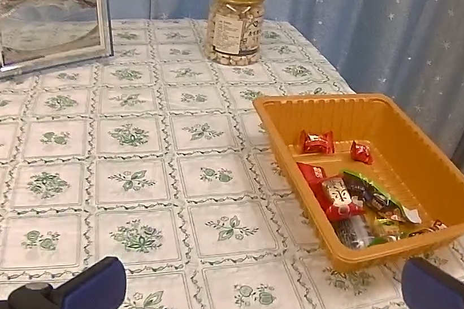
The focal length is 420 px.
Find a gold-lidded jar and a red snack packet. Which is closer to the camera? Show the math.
Gold-lidded jar: pixel (236, 1), depth ≈ 68.4 cm
Red snack packet: pixel (359, 151), depth ≈ 56.4 cm
Depths: 56.4 < 68.4
Closer: red snack packet
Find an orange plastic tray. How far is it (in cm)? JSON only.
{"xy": [409, 166], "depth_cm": 54.0}
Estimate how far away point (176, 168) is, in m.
0.504
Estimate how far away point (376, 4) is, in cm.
107.0
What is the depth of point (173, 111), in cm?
59.5
